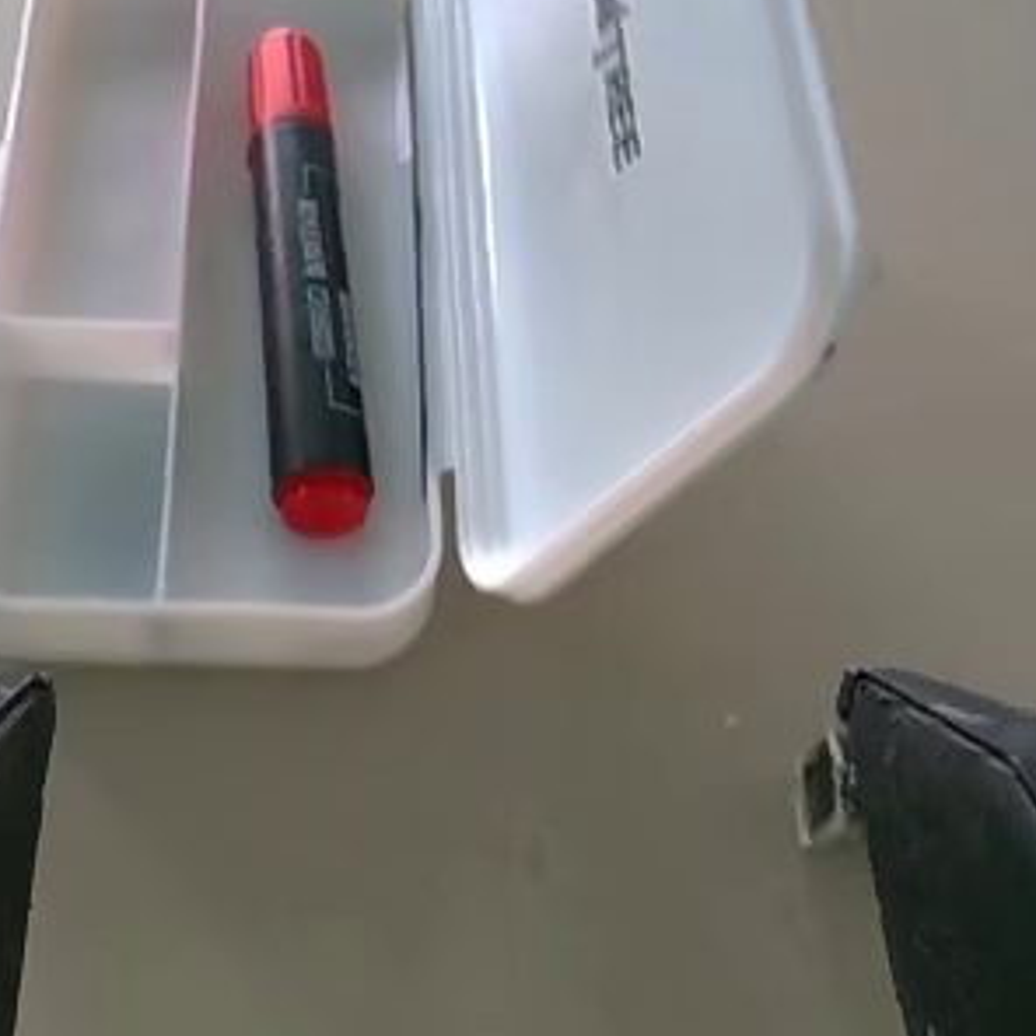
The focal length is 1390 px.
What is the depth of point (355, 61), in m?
0.32
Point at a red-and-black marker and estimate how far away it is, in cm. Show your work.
Location: (313, 278)
Edge pixels: (259, 286), (346, 280)
Span in pixels = sqrt((346 - 259)**2 + (286 - 280)**2) = 87 px
Actual span ~ 1.7 cm
Depth = focal length * actual span / span in pixels = 1390 * 1.7 / 87 = 27.2 cm
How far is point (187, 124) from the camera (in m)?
0.30
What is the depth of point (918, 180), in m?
0.31
